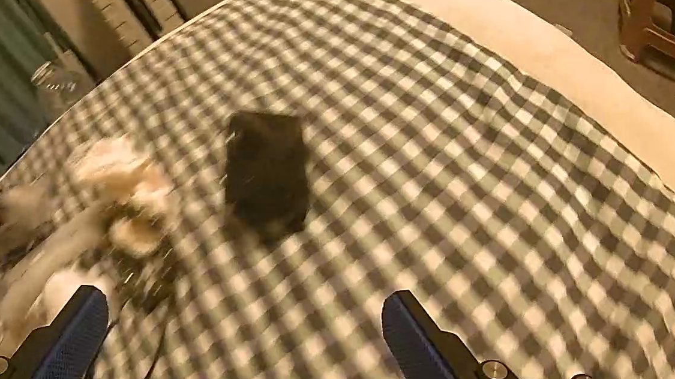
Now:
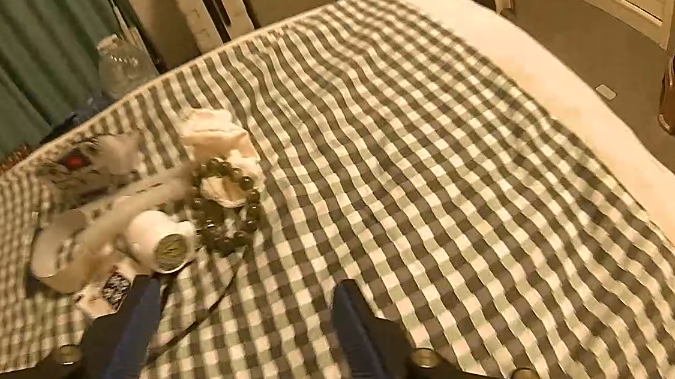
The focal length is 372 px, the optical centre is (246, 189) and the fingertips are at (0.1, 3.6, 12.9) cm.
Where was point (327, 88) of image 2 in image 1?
[244, 85]
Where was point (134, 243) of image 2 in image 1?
[51, 307]
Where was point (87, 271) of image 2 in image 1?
[15, 339]
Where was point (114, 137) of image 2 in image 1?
[22, 188]
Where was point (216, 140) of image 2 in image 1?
[115, 176]
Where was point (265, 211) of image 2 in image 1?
[181, 255]
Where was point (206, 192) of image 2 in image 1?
[115, 240]
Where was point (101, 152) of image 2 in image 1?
[8, 208]
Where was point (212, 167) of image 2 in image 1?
[118, 209]
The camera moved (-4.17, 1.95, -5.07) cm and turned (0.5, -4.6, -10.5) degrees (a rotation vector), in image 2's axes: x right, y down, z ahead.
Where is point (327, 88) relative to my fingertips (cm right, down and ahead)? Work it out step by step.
In image 1: (244, 85)
Lens distortion: too large to triangulate
Estimated depth ≈ 34.5 cm
Right of the camera ≈ 7.9 cm
Down from the camera ≈ -9.8 cm
From the fingertips = (right, down, depth) - fingertips = (7.9, -9.8, 34.5) - (0.1, 3.6, 12.9) = (7.8, -13.4, 21.6) cm
Is that point where the fingertips would close? no
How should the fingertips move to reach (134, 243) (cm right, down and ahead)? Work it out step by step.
In image 1: (51, 307)
Lens distortion: too large to triangulate
Estimated depth ≈ 27.9 cm
Right of the camera ≈ -8.7 cm
Down from the camera ≈ 4.2 cm
From the fingertips = (right, down, depth) - fingertips = (-8.7, 4.2, 27.9) - (0.1, 3.6, 12.9) = (-8.8, 0.6, 15.0) cm
Is that point where the fingertips would close? no
